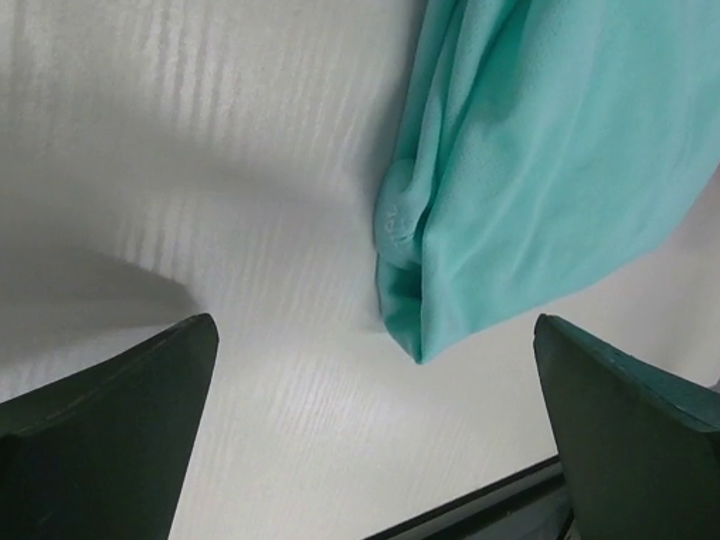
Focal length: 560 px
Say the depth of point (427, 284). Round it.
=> Approximately 0.18 m.
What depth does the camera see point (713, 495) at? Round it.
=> Approximately 0.07 m.
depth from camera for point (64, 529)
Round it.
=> Approximately 0.08 m.
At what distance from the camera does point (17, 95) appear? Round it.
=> Approximately 0.11 m.
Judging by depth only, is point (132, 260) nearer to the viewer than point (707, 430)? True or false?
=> False.
